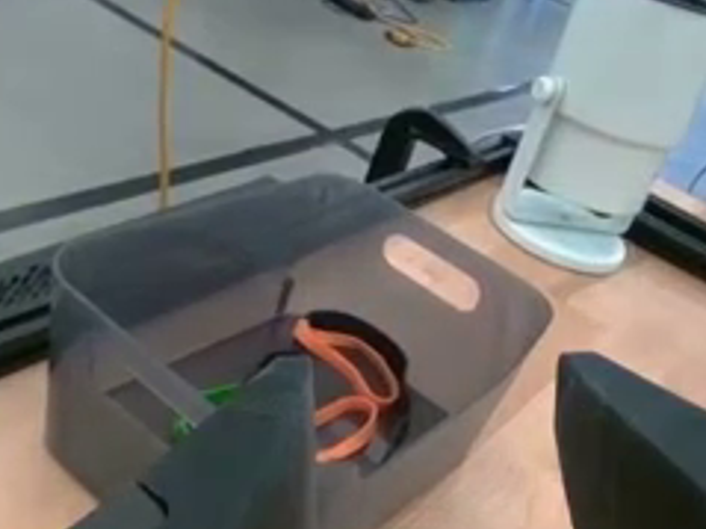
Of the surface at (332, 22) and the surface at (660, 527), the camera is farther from the surface at (332, 22).
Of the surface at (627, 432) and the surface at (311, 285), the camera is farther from the surface at (311, 285).
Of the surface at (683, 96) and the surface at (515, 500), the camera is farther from the surface at (683, 96).
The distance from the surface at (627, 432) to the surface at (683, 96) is 57.9 centimetres.
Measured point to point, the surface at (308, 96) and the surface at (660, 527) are 327.0 centimetres apart.
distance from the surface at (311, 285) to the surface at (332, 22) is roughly 376.3 centimetres
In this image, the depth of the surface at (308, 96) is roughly 328.8 centimetres.
